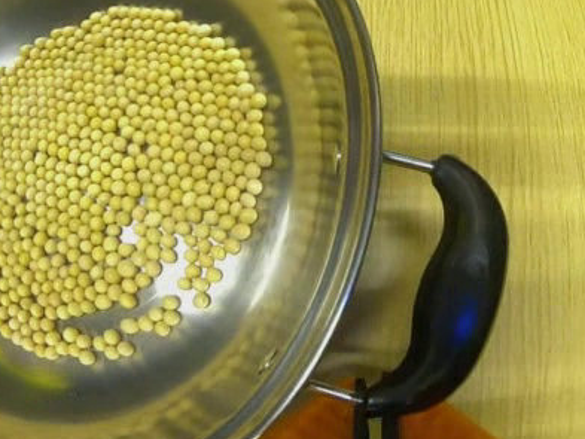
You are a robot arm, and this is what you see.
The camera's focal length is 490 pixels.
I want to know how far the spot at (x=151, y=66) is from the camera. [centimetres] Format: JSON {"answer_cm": 21.0}
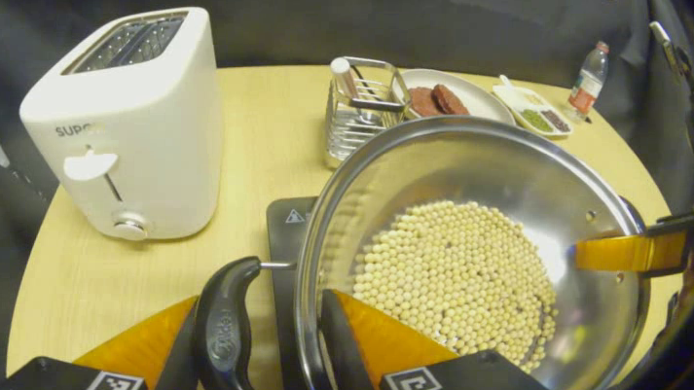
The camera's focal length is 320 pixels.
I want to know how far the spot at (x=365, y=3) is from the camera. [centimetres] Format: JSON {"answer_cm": 41.9}
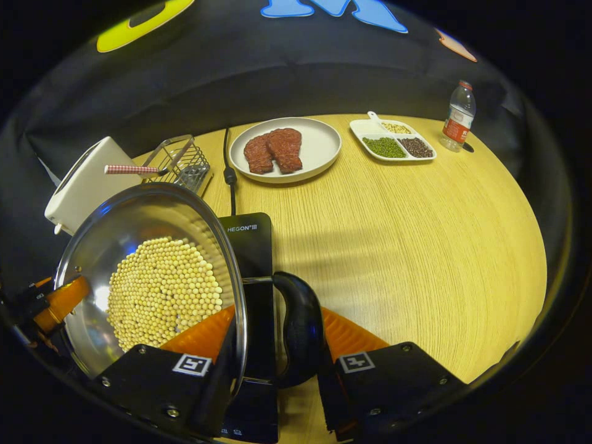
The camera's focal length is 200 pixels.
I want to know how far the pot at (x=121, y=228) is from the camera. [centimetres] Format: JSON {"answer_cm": 17.0}
